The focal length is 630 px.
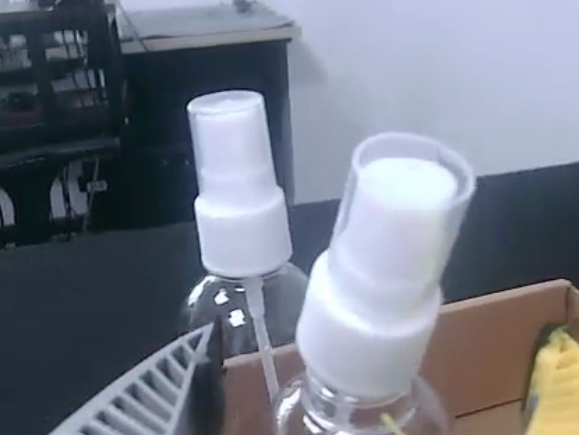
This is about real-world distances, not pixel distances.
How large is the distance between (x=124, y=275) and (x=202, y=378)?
0.322 meters

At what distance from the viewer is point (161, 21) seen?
6.284ft

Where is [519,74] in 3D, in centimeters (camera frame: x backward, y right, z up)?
(-119.6, 43.2, 26.8)

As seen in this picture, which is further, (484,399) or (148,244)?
(148,244)

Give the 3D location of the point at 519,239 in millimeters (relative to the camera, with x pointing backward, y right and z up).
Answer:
(-441, 160, -15)

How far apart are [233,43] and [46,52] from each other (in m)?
0.555

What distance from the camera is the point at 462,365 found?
256 millimetres

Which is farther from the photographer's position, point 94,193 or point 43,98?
point 94,193

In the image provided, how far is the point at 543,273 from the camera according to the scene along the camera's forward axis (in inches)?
15.50

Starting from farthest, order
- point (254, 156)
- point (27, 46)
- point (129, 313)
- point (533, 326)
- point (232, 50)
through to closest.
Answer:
point (232, 50) → point (27, 46) → point (129, 313) → point (533, 326) → point (254, 156)

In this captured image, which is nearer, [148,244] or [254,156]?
[254,156]

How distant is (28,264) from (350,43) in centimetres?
151.5

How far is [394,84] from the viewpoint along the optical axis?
5.550 feet

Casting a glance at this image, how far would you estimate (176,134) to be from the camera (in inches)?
72.95

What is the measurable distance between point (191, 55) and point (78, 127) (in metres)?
0.542

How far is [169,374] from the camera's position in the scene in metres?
0.111

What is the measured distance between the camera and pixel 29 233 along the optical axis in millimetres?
1159

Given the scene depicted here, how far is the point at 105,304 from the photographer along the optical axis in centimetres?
38.8

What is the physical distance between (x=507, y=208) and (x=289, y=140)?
60.42 inches

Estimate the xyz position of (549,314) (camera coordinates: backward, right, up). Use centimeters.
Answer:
(-25.2, 10.3, -3.9)

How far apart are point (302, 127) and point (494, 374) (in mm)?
1813

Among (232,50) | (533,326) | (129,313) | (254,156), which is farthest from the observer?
(232,50)

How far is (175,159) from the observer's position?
1.830 metres
